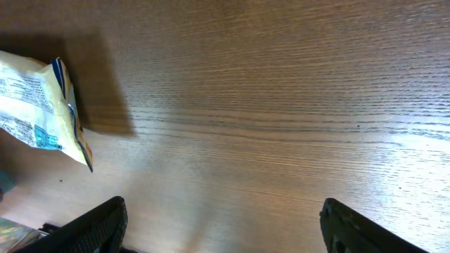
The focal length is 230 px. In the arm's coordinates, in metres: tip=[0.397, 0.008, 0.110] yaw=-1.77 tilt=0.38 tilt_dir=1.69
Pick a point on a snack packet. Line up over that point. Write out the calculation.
Snack packet: at (39, 119)
Going straight down, the gripper lands at: (274, 99)
Gap right in the picture ~ -0.261 m
Gap up in the picture ~ -0.053 m
Picture right, in the arm's axes = (cos(yaw), sin(yaw)) = (cos(-1.77), sin(-1.77)) = (-0.198, -0.980)
Picture up, in the arm's axes = (-sin(yaw), cos(yaw)) = (0.980, -0.198)
Move = gap right * picture right + gap up * picture up = -0.261 * (-0.198, -0.980) + (-0.053) * (0.980, -0.198) = (0.000, 0.266) m
Target = tip + move = (0.397, 0.008) + (0.000, 0.266) = (0.397, 0.274) m
Distance to move = sqrt(0.000**2 + 0.266**2) = 0.266 m
Lined up to begin with (within 0.02 m)? 0.266 >= 0.02, so no
